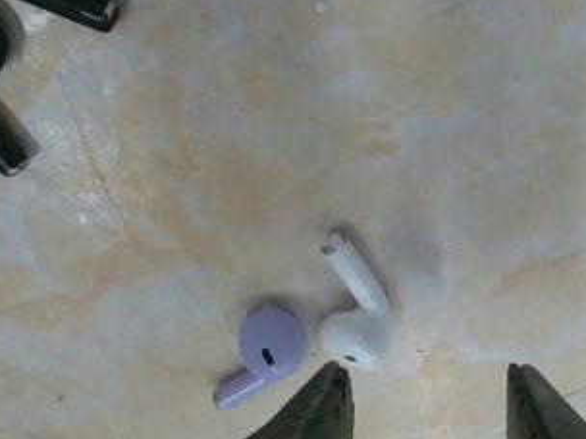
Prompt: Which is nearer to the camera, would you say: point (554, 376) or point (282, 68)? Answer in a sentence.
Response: Of point (554, 376) and point (282, 68), the shallower in depth is point (282, 68).

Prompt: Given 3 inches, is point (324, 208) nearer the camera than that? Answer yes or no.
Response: no

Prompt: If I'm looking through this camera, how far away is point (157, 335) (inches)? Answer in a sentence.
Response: Along the camera's viewing axis, point (157, 335) is 7.1 inches out.

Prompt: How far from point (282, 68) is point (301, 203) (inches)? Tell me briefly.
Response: Straight-line distance, point (301, 203) to point (282, 68): 1.1 inches.

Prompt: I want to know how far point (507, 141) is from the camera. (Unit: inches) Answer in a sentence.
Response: From the viewpoint of this photo, point (507, 141) is 5.9 inches away.

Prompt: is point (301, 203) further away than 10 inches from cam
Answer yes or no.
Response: no

